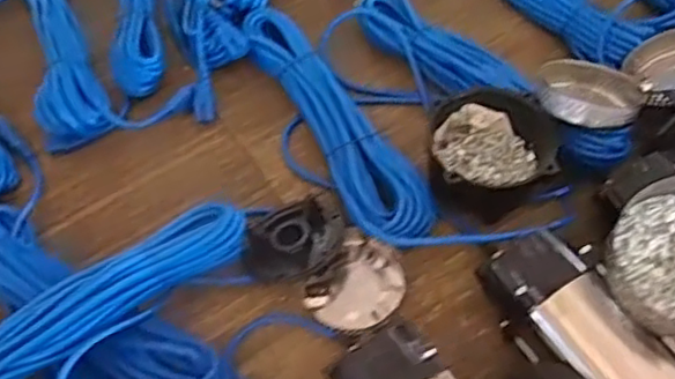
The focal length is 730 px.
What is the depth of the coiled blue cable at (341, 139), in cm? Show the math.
Edges: (261, 10), (416, 241)
Physical span ~ 30.3 cm
Span in the image = sqrt((416 - 261)**2 + (241 - 10)**2) = 278 px
Distance from the camera = focal length * physical span / span in the image = 730 * 30.3 / 278 = 79.6 cm
